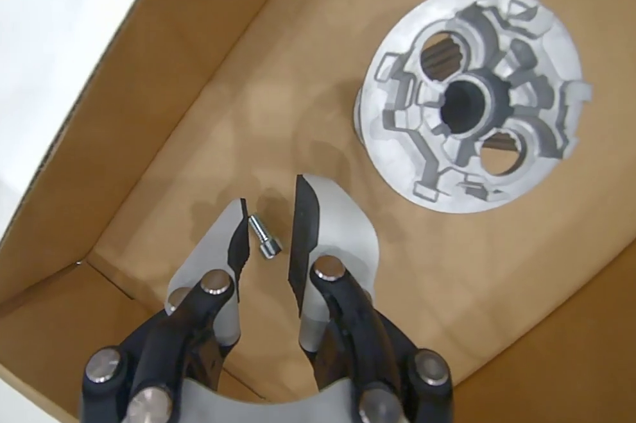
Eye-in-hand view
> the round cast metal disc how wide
About 2.3 inches.
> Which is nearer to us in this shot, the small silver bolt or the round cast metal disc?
The round cast metal disc.
